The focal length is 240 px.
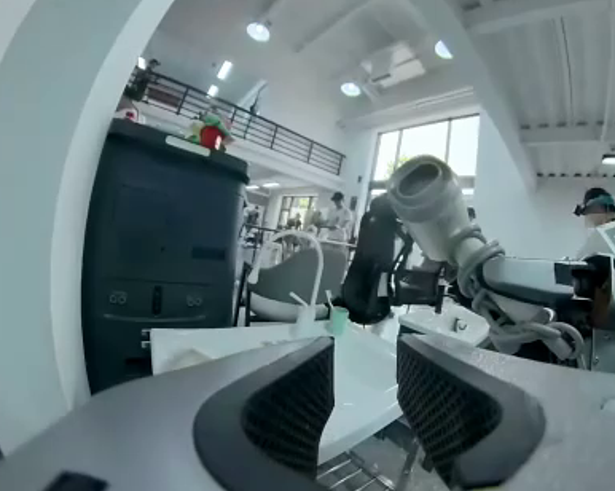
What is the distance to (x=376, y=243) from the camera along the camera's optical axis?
4.786 ft

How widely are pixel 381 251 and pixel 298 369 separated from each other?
148.3 centimetres

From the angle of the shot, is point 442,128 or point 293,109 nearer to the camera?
point 442,128

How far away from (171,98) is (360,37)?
4.761 meters

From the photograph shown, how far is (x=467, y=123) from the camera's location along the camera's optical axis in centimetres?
433.5

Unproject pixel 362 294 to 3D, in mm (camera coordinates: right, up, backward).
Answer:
(332, -309, -1476)

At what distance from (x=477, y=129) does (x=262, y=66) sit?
18.149 ft

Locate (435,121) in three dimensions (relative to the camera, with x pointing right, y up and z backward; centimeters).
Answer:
(321.5, 320.0, -509.0)

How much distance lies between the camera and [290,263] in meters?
1.034

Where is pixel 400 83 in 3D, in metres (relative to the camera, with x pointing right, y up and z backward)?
(2.207, 4.124, -4.950)

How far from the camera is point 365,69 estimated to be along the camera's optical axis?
4945 millimetres

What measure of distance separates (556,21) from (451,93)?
3.869m

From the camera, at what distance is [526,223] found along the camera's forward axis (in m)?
3.256

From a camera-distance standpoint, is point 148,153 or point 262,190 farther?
point 262,190

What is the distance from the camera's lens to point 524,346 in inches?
5.97

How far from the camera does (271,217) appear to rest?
7.343 meters

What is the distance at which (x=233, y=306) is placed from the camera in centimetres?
95.7

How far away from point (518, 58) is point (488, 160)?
10.746ft

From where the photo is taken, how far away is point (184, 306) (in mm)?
780

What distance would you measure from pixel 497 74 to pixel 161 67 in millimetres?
6778

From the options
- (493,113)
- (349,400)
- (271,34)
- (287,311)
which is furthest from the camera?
(271,34)

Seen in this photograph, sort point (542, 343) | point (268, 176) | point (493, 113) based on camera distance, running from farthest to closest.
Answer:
point (268, 176) > point (493, 113) > point (542, 343)

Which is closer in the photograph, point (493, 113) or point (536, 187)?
point (493, 113)
